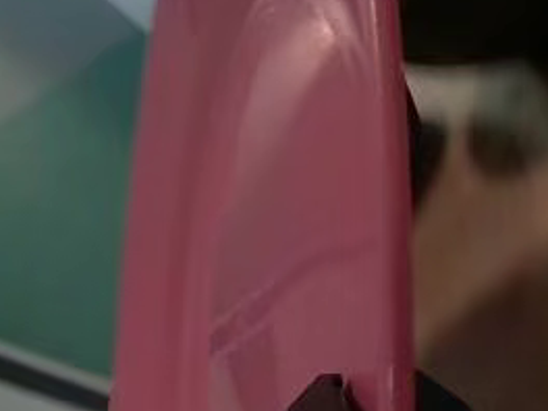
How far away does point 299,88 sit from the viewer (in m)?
0.16

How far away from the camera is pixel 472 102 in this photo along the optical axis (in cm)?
36.2

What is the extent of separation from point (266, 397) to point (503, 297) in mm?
152

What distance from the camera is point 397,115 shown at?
0.07m

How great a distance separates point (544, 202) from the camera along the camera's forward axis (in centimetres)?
28.7

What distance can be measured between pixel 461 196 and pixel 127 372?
6.39 inches

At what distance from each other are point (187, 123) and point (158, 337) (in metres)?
0.06

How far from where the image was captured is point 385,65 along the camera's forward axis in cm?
7.6

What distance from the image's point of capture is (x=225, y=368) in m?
0.18

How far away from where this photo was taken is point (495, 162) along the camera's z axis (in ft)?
1.07

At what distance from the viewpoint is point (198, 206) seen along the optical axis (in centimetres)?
20.8

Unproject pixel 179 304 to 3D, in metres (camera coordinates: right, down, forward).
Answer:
(-0.024, 0.025, 0.215)

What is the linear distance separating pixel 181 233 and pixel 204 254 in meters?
0.01

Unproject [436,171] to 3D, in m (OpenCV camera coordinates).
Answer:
(0.069, -0.014, 0.365)

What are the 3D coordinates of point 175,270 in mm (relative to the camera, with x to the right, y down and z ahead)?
(-25, 17, 218)

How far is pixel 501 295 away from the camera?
0.29 meters
